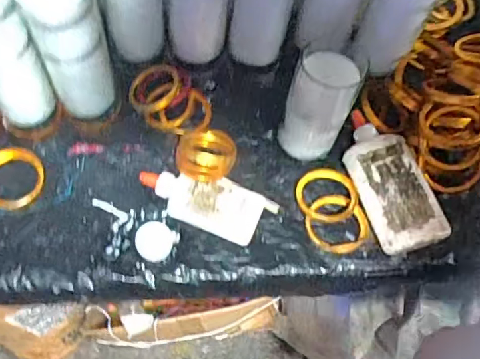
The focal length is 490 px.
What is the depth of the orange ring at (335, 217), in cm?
55.0
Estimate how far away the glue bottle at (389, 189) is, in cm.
56.0
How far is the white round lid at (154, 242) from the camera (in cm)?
54.3
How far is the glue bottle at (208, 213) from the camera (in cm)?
55.3
